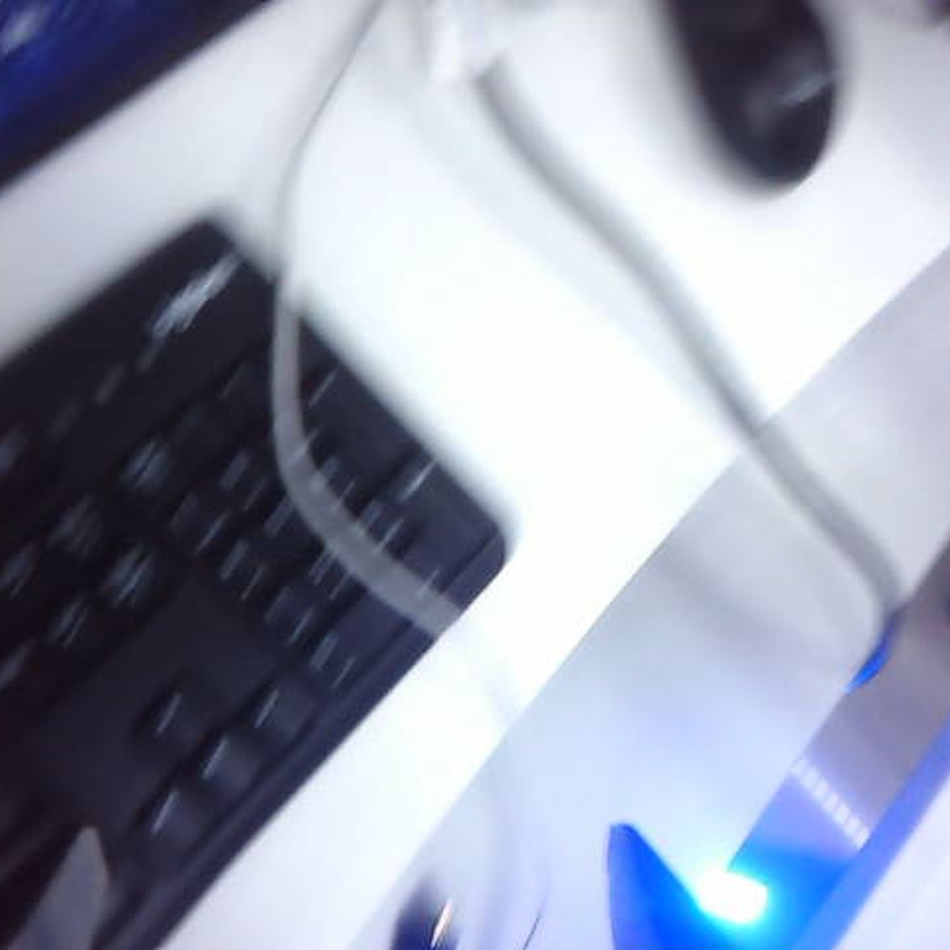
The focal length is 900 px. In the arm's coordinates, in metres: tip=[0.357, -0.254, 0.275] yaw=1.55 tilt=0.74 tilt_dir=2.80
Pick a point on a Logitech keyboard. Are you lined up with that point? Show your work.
Logitech keyboard: pixel (78, 644)
Spot straight below the gripper: (231, 711)
Gap right in the picture ≈ -0.042 m
Gap up in the picture ≈ 0.017 m
Picture right, in the arm's axes = (cos(yaw), sin(yaw)) = (cos(1.55), sin(1.55)) = (0.021, 1.000)
Picture up, in the arm's axes = (-sin(yaw), cos(yaw)) = (-1.000, 0.021)
Move = gap right × picture right + gap up × picture up = -0.042 × (0.021, 1.000) + 0.017 × (-1.000, 0.021) = (-0.018, -0.042) m
New position = tip + move = (0.357, -0.254) + (-0.018, -0.042) = (0.339, -0.296) m
Length of the move = √((-0.018)² + (-0.042)²) = 0.046 m
Lined up (within 0.02 m)? 0.046 ≥ 0.02, so no
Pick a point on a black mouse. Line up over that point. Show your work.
Black mouse: pixel (760, 58)
Spot straight below the gripper: (231, 711)
Gap right in the picture ≈ 0.177 m
Gap up in the picture ≈ 0.241 m
Picture right, in the arm's axes = (cos(yaw), sin(yaw)) = (cos(1.55), sin(1.55)) = (0.021, 1.000)
Picture up, in the arm's axes = (-sin(yaw), cos(yaw)) = (-1.000, 0.021)
Move = gap right × picture right + gap up × picture up = 0.177 × (0.021, 1.000) + 0.241 × (-1.000, 0.021) = (-0.237, 0.182) m
New position = tip + move = (0.357, -0.254) + (-0.237, 0.182) = (0.120, -0.072) m
Length of the move = √((-0.237)² + 0.182²) = 0.299 m
Lined up to begin with (within 0.02 m)? 0.299 ≥ 0.02, so no
